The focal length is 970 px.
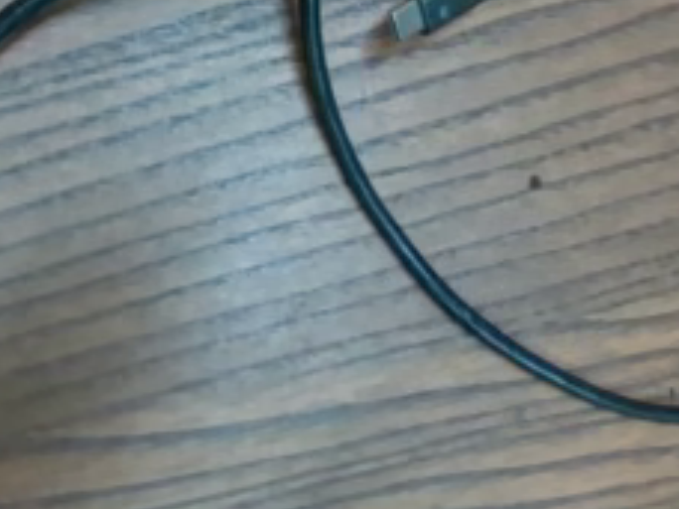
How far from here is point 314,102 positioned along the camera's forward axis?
23.8cm

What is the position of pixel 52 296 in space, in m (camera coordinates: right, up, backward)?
(-0.067, -0.010, -0.224)

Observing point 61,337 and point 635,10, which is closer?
point 61,337

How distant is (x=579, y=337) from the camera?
0.823 ft

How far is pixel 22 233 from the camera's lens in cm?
22.3

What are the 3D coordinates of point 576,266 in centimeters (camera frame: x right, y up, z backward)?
(6.1, -0.3, -25.1)

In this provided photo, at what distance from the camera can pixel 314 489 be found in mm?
236

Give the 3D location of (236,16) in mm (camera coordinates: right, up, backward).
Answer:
(-25, 57, -234)

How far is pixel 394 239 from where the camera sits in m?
0.24

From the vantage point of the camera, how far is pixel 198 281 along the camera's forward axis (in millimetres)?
231

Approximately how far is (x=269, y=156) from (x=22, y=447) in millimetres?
90

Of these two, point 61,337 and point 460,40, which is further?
point 460,40

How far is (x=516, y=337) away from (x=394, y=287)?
35 mm

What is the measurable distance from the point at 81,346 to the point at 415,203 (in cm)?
8.8

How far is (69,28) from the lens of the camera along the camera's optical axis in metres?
0.23

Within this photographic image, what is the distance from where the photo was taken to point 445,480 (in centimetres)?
24.3

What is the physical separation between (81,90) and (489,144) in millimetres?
101

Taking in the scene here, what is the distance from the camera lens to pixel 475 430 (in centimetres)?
24.4

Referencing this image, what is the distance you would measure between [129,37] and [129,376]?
80 millimetres

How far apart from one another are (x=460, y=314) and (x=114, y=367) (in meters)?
0.09
